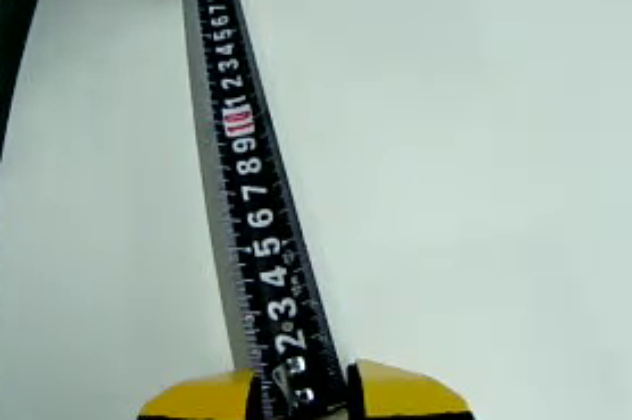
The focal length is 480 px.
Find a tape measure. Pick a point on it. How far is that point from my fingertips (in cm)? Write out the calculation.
Where the fingertips would meet: pixel (306, 365), depth: about 12.5 cm
Tape measure: pixel (264, 273), depth: about 14.1 cm
Forward = object depth - fingertip depth = 14.1 - 12.5 = 1.6 cm
Right of the fingertips: about -1.2 cm
Down from the fingertips: about -2.3 cm
Distance = sqrt(forward^2 + right^2 + down^2) = sqrt(1.6^2 + (-1.2)^2 + (-2.3)^2) = 3.0 cm
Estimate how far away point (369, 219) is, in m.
0.16
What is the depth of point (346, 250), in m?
0.15
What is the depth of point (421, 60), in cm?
20.5
